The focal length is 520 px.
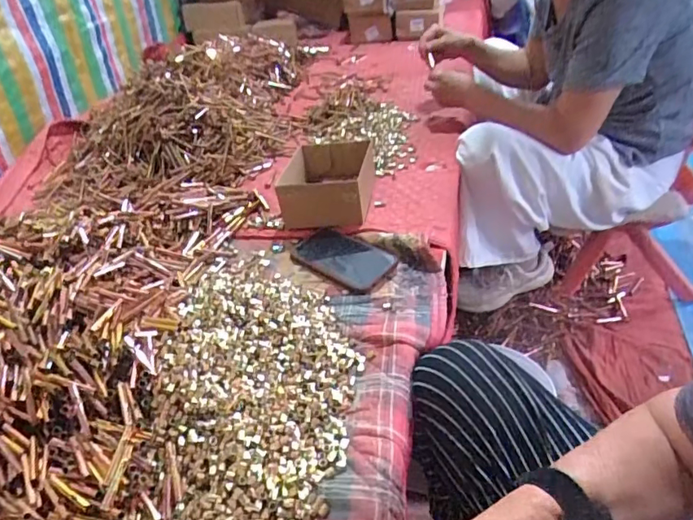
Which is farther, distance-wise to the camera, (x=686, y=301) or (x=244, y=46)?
(x=244, y=46)

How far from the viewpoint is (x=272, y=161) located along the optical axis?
3.362 feet

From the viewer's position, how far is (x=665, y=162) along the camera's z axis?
1.008 metres

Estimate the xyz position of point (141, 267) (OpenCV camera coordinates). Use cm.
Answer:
(-27.9, 1.1, 70.3)

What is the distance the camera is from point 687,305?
1.209 m

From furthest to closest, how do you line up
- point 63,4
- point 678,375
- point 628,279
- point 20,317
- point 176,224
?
point 628,279 → point 63,4 → point 678,375 → point 176,224 → point 20,317

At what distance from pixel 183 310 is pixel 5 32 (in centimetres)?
83.5

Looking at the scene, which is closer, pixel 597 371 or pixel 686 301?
pixel 597 371

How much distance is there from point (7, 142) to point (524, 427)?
1138 millimetres

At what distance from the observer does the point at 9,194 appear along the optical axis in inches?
41.02

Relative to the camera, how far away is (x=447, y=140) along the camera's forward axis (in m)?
1.025

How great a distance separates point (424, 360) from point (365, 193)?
372 millimetres

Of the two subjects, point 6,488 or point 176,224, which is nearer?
point 6,488

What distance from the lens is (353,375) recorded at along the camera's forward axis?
560 mm

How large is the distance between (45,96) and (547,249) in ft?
3.933

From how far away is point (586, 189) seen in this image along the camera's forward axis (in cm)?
100.0

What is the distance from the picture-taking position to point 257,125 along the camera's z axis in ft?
3.527

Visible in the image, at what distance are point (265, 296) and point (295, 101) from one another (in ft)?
2.583

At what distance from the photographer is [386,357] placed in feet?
1.872

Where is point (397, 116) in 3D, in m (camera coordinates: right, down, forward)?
(0.113, -0.319, 1.148)

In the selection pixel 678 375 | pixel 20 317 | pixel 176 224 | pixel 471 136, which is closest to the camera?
pixel 20 317

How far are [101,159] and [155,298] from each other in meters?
0.497

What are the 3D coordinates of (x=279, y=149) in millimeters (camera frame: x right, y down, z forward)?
(-137, -225, 1053)
